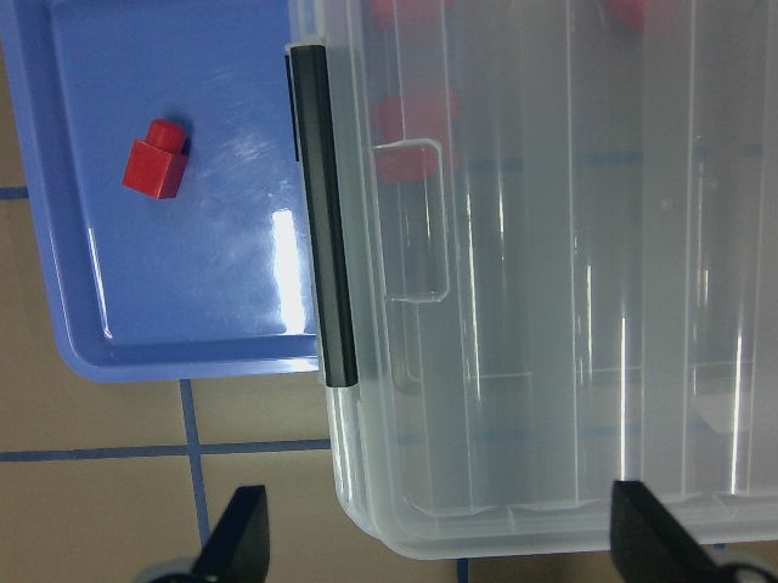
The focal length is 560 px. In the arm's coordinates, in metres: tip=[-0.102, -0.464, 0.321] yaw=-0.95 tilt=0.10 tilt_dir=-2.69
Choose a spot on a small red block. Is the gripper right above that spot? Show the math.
Small red block: pixel (158, 163)
Spot straight below the gripper: (413, 283)
Error right in the picture ≈ -0.198 m
Error up in the picture ≈ 0.101 m
Picture right, in the arm's axes = (cos(yaw), sin(yaw)) = (cos(-0.95), sin(-0.95)) = (0.582, -0.813)
Picture up, in the arm's axes = (-sin(yaw), cos(yaw)) = (0.813, 0.582)
Move = error right × picture right + error up × picture up = -0.198 × (0.582, -0.813) + 0.101 × (0.813, 0.582) = (-0.033, 0.220) m
Goal = tip + move = (-0.102, -0.464) + (-0.033, 0.220) = (-0.135, -0.244) m
Distance to move = √((-0.033)² + 0.220²) = 0.222 m
Lined up (within 0.02 m)? 0.222 ≥ 0.02, so no
